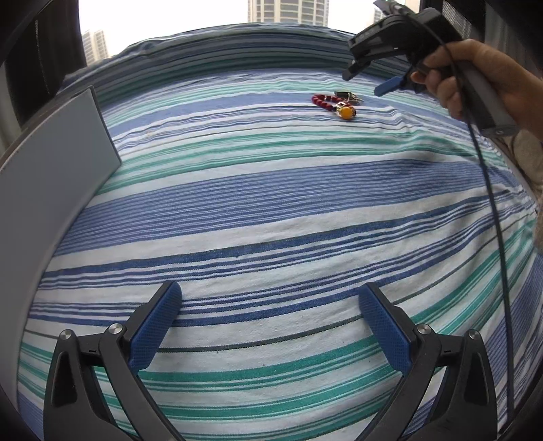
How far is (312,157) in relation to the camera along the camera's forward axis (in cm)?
18.1

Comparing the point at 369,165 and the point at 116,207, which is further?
the point at 369,165

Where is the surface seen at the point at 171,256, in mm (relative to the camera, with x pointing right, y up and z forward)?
(-63, -21, 122)

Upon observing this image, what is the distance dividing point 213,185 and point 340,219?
99 millimetres

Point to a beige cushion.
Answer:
[529, 156]

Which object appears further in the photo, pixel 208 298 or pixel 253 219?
pixel 253 219

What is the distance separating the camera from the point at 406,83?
0.179 meters

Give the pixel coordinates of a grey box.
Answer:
[44, 190]

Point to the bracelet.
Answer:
(334, 103)

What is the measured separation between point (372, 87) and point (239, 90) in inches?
12.03

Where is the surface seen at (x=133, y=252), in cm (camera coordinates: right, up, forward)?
(-9.4, -1.9, 12.2)

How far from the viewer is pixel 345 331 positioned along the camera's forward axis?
96mm

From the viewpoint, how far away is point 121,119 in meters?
0.266

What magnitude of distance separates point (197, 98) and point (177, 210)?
0.791ft

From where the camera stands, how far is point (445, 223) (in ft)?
0.455

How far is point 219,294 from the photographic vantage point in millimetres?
109

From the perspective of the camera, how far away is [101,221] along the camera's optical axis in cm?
13.6

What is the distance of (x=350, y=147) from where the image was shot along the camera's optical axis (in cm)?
19.5

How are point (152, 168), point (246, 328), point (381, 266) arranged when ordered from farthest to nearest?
1. point (152, 168)
2. point (381, 266)
3. point (246, 328)

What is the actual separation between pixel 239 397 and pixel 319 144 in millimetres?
214
